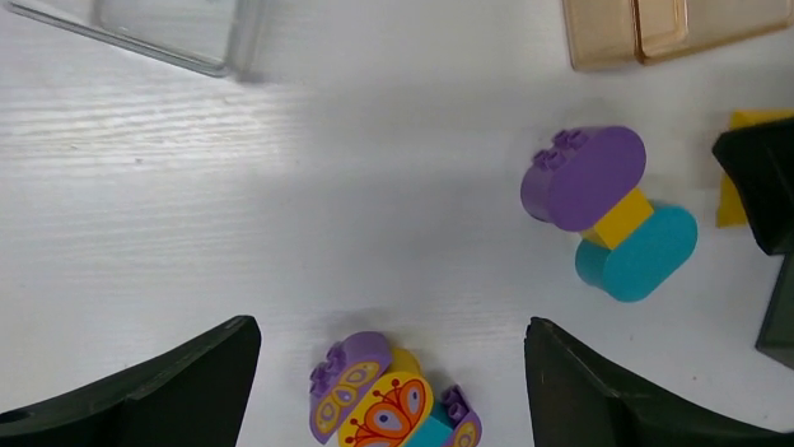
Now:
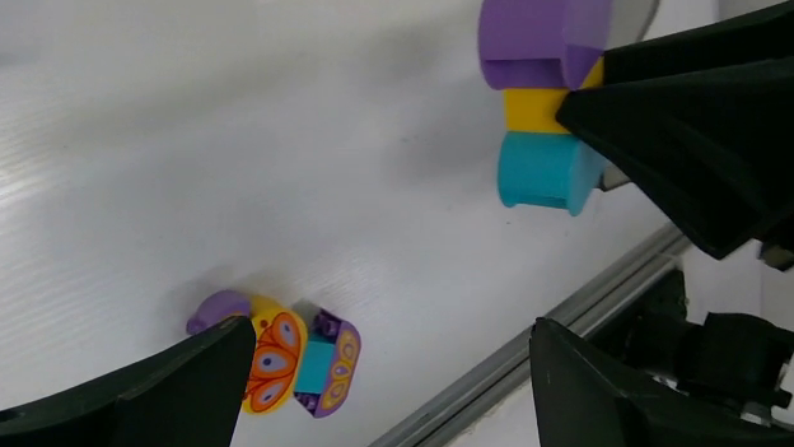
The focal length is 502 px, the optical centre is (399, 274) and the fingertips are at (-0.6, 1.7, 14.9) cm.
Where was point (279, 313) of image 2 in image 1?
[413, 379]
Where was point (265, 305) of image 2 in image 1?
[404, 363]
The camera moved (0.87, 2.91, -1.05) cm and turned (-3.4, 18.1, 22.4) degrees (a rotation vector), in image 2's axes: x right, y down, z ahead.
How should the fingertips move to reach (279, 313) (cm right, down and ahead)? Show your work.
In image 1: (413, 379)
Lens distortion: small
With the camera's turn undone = (413, 379) rotated by (3.4, -18.1, -22.4) degrees = (290, 369)
Disparity in y = 369 - 313 = 56 px
Pixels from centre = 369 - 274 = 95 px
Depth = (focal length · move down - pixels from centre · move ahead) / disparity = (502 · 2.91 - 95 · (-1.05)) / 56 = (1460.82 - (-99.75)) / 56 = 1560.57 / 56 = 27.9 cm
Right of the camera = (x - centre x) · depth / focal length = (279 - 399) · 27.9 / 502 = -6.7 cm
Down from the camera = (y - centre y) · depth / focal length = (313 - 274) · 27.9 / 502 = 2.2 cm
From the fingertips = (right, down, depth) - fingertips = (-6.7, 2.2, 27.9) - (-0.6, 1.7, 14.9) = (-6.1, 0.5, 13.0) cm
If I closed now, would that point be between the fingertips? no
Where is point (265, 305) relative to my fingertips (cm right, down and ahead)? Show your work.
In image 1: (404, 363)
Lens distortion: small
With the camera's turn undone = (404, 363) rotated by (3.4, -18.1, -22.4) degrees = (275, 358)
Disparity in y = 358 - 305 = 53 px
Pixels from centre = 358 - 274 = 84 px
Depth = (focal length · move down - pixels from centre · move ahead) / disparity = (502 · 2.91 - 84 · (-1.05)) / 53 = (1460.82 - (-88.2)) / 53 = 1549.02 / 53 = 29.2 cm
Right of the camera = (x - centre x) · depth / focal length = (265 - 399) · 29.2 / 502 = -7.8 cm
Down from the camera = (y - centre y) · depth / focal length = (305 - 274) · 29.2 / 502 = 1.8 cm
From the fingertips = (right, down, depth) - fingertips = (-7.8, 1.8, 29.2) - (-0.6, 1.7, 14.9) = (-7.2, 0.1, 14.3) cm
If I closed now, would that point be between the fingertips? no
